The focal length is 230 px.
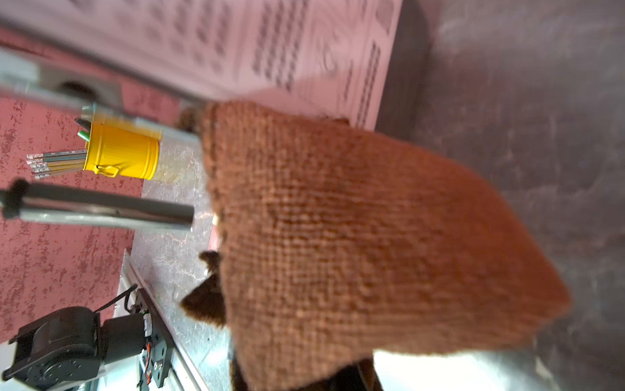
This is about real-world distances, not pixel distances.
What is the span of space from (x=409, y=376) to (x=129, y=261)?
0.702 m

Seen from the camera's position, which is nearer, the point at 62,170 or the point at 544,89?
the point at 544,89

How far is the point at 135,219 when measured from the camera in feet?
0.358

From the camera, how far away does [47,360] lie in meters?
0.288

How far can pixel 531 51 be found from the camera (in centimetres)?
11.7

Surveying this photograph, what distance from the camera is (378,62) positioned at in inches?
4.04

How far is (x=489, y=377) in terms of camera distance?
11.4 cm

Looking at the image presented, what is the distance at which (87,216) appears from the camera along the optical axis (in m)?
0.099

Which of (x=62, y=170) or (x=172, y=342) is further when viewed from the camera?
(x=62, y=170)

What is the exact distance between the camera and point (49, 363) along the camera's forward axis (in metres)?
0.288

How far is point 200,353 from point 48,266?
520 mm

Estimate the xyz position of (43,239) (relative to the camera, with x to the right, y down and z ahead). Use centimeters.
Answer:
(-61.1, 9.3, 51.2)

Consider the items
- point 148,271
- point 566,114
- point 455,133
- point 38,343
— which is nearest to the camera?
point 566,114

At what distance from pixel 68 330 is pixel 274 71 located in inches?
18.30

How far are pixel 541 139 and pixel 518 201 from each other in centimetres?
2.9

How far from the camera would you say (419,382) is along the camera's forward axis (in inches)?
5.24

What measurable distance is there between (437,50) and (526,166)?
0.274 feet

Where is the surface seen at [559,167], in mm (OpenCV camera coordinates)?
(113, -12, 106)

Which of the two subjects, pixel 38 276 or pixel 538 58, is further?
pixel 38 276

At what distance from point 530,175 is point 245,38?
13.8 cm

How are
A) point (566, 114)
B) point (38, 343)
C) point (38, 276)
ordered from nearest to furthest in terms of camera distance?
point (566, 114) < point (38, 343) < point (38, 276)

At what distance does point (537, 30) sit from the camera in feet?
0.382

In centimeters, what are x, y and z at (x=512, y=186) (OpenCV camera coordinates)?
(10.0, -0.4, 11.6)
